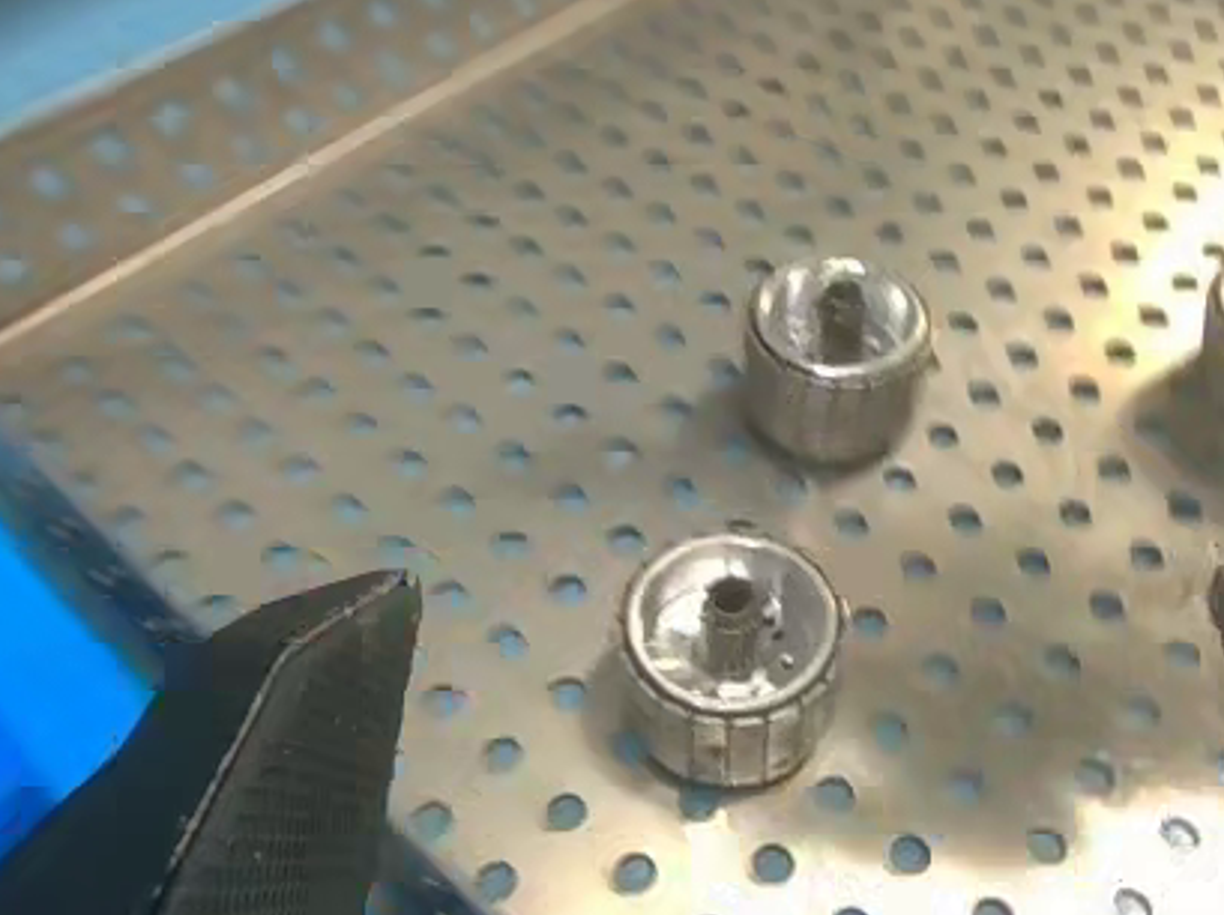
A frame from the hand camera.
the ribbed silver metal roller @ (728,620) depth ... 0.176 metres.
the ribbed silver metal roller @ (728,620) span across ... 0.032 metres.
